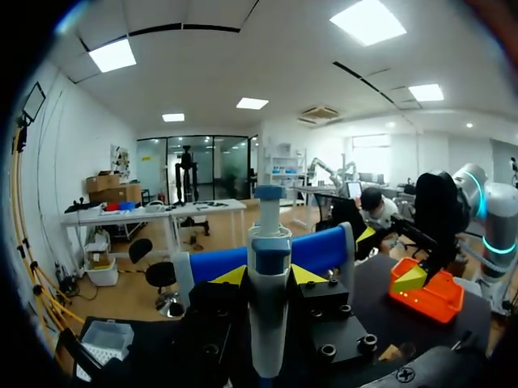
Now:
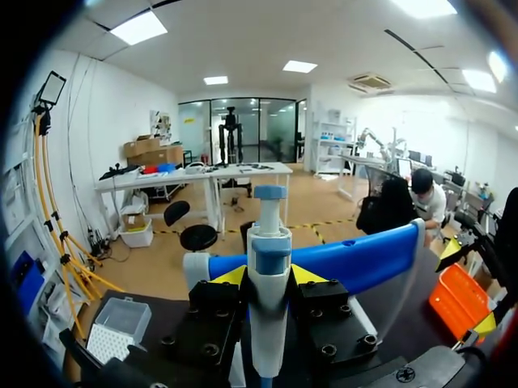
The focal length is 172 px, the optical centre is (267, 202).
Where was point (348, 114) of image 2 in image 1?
[298, 146]
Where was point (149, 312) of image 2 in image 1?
[131, 332]
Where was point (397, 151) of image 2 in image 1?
[348, 175]
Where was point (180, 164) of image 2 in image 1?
[138, 203]
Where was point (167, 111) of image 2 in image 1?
[126, 147]
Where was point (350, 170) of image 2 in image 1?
[303, 201]
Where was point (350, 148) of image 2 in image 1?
[302, 179]
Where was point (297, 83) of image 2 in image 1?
[249, 120]
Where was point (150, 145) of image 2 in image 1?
[111, 182]
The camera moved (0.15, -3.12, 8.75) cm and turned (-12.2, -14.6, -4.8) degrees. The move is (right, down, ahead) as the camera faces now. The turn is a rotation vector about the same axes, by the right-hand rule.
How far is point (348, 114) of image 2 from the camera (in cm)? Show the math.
In image 1: (298, 146)
Lens distortion: too large to triangulate
Estimated depth: about 403.4 cm
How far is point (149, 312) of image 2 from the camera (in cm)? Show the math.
In image 1: (131, 332)
Lens distortion: too large to triangulate
Estimated depth: about 26.6 cm
